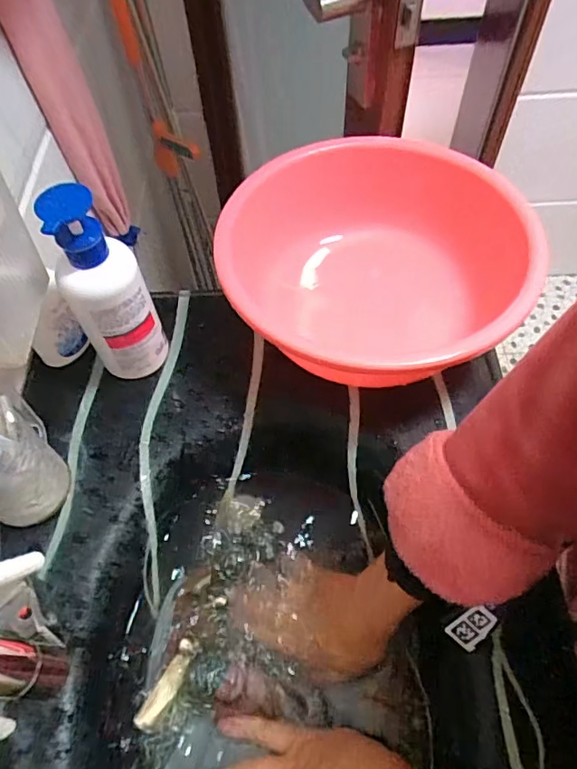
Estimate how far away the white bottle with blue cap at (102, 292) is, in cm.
48.6
